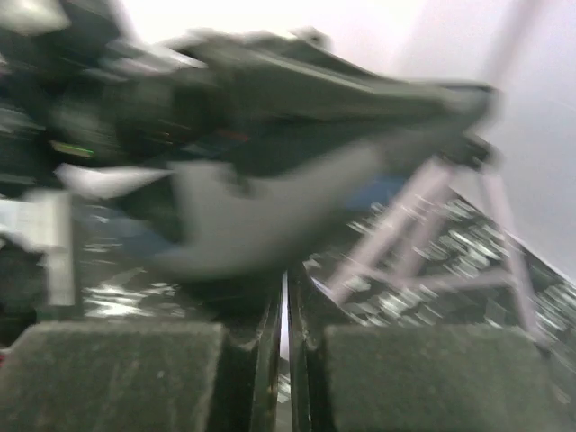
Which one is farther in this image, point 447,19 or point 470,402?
point 447,19

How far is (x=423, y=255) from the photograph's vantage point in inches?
23.93

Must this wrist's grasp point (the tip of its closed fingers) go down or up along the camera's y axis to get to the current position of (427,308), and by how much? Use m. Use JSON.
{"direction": "down", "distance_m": 0.113}

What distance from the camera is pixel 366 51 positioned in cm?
73.1

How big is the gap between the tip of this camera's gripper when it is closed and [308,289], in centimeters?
4.4

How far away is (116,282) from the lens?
20.03 inches

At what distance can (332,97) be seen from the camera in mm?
142

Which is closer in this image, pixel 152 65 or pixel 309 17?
pixel 152 65

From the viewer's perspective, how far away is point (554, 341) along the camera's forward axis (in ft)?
1.642

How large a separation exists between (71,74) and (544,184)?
70.0 centimetres

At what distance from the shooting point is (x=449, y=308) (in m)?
0.528

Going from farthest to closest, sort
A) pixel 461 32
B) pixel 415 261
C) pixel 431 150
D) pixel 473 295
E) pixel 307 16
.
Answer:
pixel 461 32 > pixel 307 16 > pixel 415 261 > pixel 473 295 > pixel 431 150

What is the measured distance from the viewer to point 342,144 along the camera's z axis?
144 millimetres

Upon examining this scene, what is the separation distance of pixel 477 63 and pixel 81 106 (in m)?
0.707

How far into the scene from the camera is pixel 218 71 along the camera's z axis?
155 mm

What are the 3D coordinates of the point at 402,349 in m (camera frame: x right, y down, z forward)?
(0.011, 0.012, 0.033)

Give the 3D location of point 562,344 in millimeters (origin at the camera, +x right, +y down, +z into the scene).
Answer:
(390, 178, 498)

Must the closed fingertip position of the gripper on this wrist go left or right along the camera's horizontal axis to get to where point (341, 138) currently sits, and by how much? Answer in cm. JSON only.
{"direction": "right", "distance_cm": 2.3}

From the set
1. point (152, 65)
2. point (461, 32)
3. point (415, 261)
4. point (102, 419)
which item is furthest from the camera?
point (461, 32)

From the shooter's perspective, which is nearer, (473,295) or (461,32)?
(473,295)

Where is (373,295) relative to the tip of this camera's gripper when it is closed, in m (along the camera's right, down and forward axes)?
(0.129, 0.095, 0.384)

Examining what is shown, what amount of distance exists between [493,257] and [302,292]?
630 mm

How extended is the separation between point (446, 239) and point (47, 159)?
62.1 centimetres

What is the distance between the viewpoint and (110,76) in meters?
0.189

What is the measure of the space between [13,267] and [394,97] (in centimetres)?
38.6

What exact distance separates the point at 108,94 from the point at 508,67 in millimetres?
673

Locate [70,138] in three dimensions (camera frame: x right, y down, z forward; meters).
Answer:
(-0.121, -0.045, 0.194)
